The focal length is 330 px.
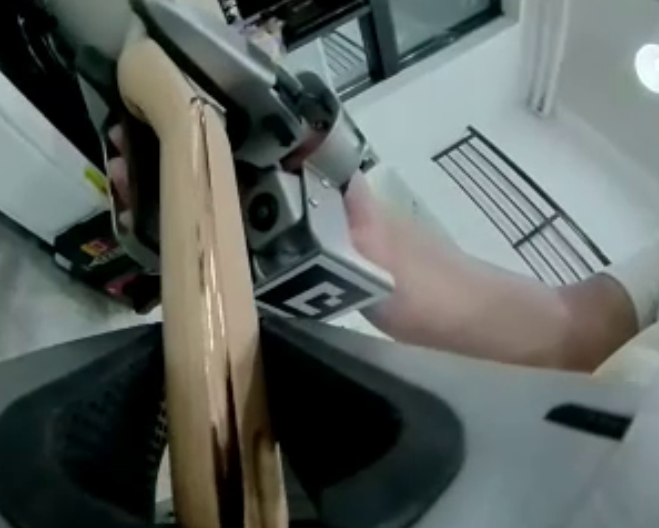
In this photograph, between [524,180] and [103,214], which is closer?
[103,214]

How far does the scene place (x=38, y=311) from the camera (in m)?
0.179

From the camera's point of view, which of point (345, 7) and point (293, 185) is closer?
point (293, 185)

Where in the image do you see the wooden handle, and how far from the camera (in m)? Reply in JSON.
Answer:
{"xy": [200, 289], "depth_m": 0.097}

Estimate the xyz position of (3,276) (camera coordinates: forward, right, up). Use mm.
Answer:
(154, -202, -23)

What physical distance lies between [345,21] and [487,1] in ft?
7.015

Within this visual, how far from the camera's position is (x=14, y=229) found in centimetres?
17.1

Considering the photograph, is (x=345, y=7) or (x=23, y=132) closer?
(x=23, y=132)

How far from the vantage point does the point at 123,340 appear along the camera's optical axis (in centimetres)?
8.7

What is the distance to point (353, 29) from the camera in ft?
9.656

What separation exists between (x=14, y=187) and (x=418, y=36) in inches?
164.34

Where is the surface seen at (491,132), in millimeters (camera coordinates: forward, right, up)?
(4194, 2173, 1560)

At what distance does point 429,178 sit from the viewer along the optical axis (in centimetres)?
411.9

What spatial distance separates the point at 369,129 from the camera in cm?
351.7

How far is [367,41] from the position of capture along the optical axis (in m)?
3.036

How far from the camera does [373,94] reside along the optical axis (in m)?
3.319

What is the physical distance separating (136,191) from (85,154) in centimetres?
9.3

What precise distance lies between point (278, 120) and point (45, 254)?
20.9 cm
